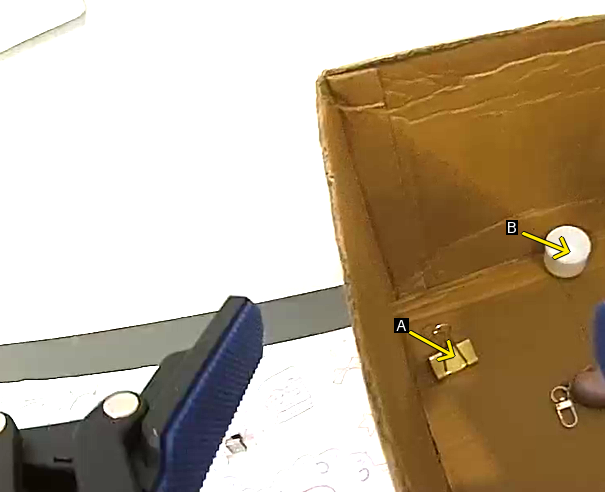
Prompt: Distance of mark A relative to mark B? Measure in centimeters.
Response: Just about 11.9 cm.

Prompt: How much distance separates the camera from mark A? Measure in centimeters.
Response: Roughly 34.6 cm from the viewpoint.

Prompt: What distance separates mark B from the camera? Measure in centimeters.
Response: 34.2 cm, roughly.

